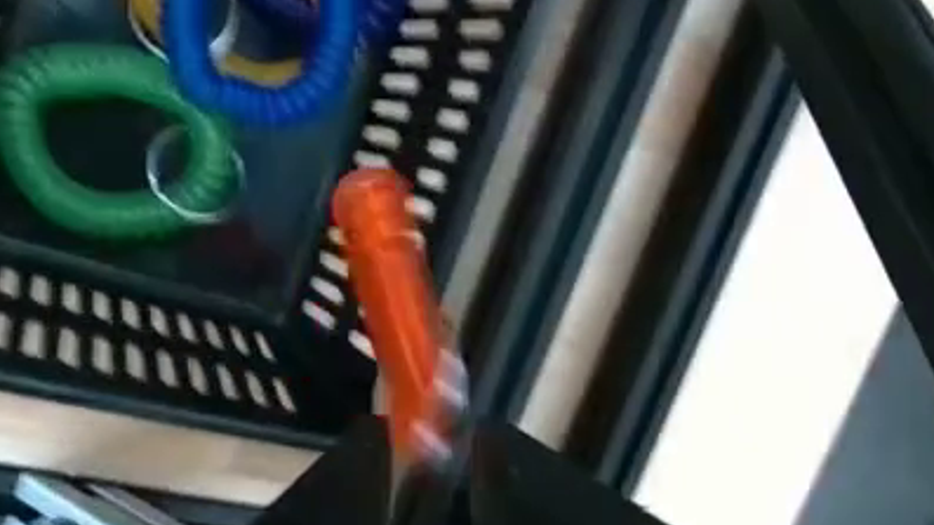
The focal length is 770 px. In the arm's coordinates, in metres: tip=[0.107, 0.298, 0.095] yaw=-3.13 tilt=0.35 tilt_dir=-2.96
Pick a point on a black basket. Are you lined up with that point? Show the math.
Black basket: pixel (198, 333)
Going straight down, the gripper lands at: (263, 275)
Offset right in the picture ≈ -0.020 m
Offset up in the picture ≈ -0.009 m
Picture right, in the arm's axes = (cos(yaw), sin(yaw)) = (cos(-3.13), sin(-3.13)) = (-1.000, -0.012)
Picture up, in the arm's axes = (-sin(yaw), cos(yaw)) = (0.012, -1.000)
Move = offset right × picture right + offset up × picture up = -0.020 × (-1.000, -0.012) + (-0.009) × (0.012, -1.000) = (0.020, 0.009) m
New position = tip + move = (0.107, 0.298) + (0.020, 0.009) = (0.127, 0.307) m
Length of the move = √(0.020² + 0.009²) = 0.022 m
Lined up (within 0.02 m)? 0.022 ≥ 0.02, so no
